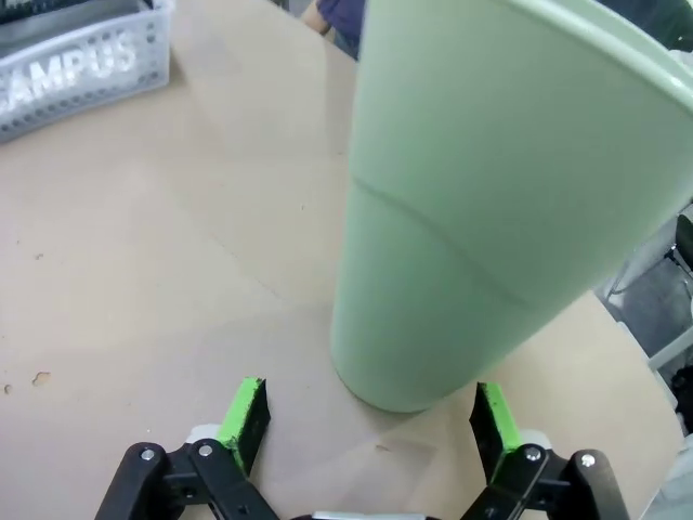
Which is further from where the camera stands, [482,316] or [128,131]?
[128,131]

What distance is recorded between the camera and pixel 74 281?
174mm

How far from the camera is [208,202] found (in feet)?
0.721

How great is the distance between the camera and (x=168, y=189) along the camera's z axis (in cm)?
22.2

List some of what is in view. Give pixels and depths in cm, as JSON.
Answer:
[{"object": "cup", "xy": [476, 207], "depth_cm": 6.3}]

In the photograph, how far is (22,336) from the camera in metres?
0.149

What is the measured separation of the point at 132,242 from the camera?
195mm

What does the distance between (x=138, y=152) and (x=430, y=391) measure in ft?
0.787

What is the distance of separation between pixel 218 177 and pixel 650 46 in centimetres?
23.1

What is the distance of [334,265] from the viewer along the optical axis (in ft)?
0.678

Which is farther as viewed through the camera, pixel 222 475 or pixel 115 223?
pixel 115 223

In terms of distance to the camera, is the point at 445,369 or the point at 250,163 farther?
the point at 250,163

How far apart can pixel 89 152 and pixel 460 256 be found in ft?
0.906

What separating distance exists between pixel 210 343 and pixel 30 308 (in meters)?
0.107

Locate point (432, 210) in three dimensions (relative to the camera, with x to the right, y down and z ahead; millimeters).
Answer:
(15, -10, 69)

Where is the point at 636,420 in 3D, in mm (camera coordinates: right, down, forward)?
(169, 90, 173)

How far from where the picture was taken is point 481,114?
0.176 ft

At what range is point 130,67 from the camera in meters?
0.263
